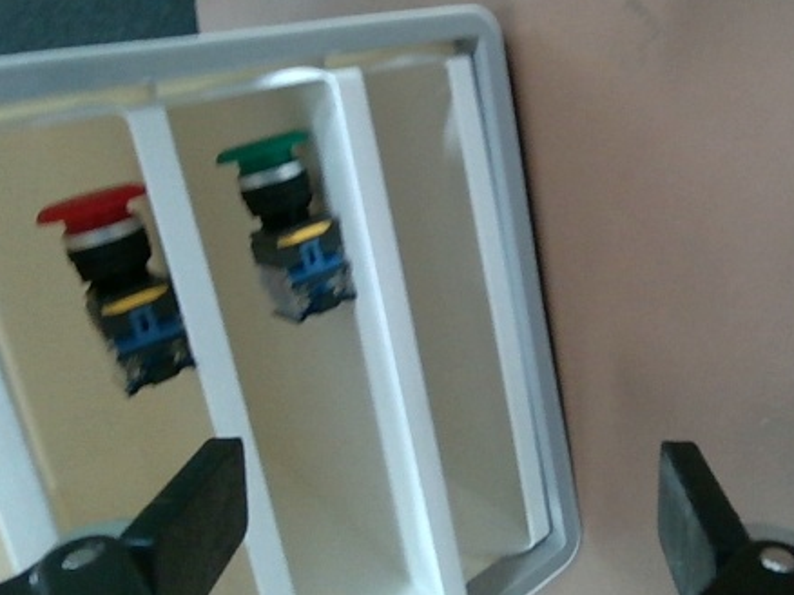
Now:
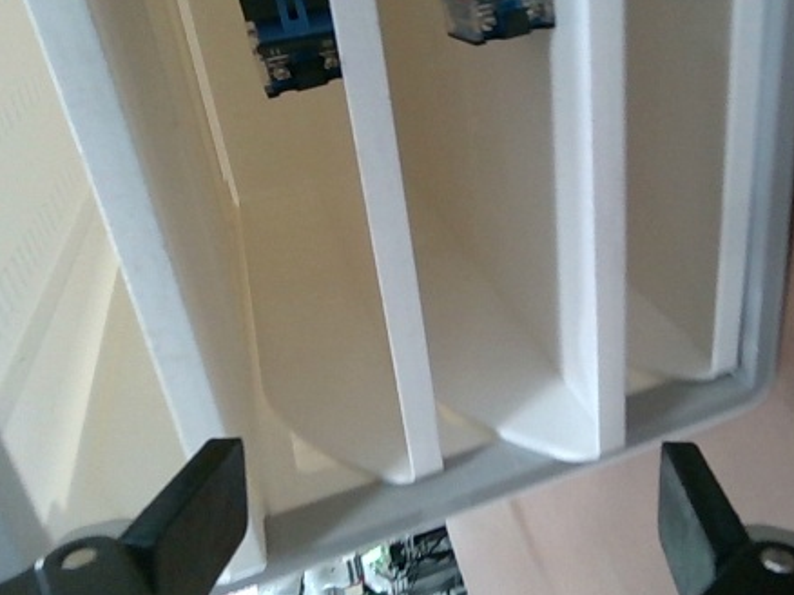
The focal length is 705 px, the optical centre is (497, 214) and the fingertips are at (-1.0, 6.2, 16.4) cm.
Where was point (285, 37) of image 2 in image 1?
[140, 345]
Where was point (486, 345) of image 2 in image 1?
[340, 571]
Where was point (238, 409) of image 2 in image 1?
out of view
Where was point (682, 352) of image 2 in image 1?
[504, 528]
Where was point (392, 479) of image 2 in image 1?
out of view
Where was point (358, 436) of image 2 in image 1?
out of view
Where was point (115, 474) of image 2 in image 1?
out of view
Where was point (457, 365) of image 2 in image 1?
out of view
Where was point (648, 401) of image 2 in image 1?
[485, 581]
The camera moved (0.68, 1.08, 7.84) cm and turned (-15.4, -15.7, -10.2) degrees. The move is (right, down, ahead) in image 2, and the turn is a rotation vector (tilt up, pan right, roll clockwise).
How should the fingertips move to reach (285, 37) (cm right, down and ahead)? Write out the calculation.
In image 1: (140, 345)
Lens distortion: small
With the camera's turn undone = (140, 345) rotated by (15.4, 15.7, 10.2) degrees = (359, 108)
Disparity in x = 359 - 285 = 74 px
Pixels from centre = 359 - 497 = -138 px
Depth = (focal length × move right - pixels from centre × move ahead) / disparity = (705 × 0.68 - (-138) × 7.84) / 74 = (479.4 - (-1081.92)) / 74 = 1561.32 / 74 = 21.1 cm
Right of the camera = (x - centre x) × depth / focal length = (285 - 497) × 21.1 / 705 = -6.3 cm
Down from the camera = (y - centre y) × depth / focal length = (37 - 214) × 21.1 / 705 = -5.3 cm
From the fingertips = (right, down, depth) - fingertips = (-6.3, -5.3, 21.1) - (-1.0, 6.2, 16.4) = (-5.3, -11.5, 4.7) cm
If I closed now, would that point be between the fingertips? no
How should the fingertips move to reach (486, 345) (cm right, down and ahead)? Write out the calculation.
In image 1: (340, 571)
Lens distortion: small, but the shift is too small to rely on once the turn is undone
Depth by eye ≈ 33.2 cm
Right of the camera = (x - centre x) × depth / focal length = (486 - 497) × 33.2 / 705 = -0.5 cm
Down from the camera = (y - centre y) × depth / focal length = (345 - 214) × 33.2 / 705 = 6.2 cm
From the fingertips = (right, down, depth) - fingertips = (-0.5, 6.2, 33.2) - (-1.0, 6.2, 16.4) = (0.5, 0.0, 16.8) cm
If I closed now, would that point be between the fingertips? no
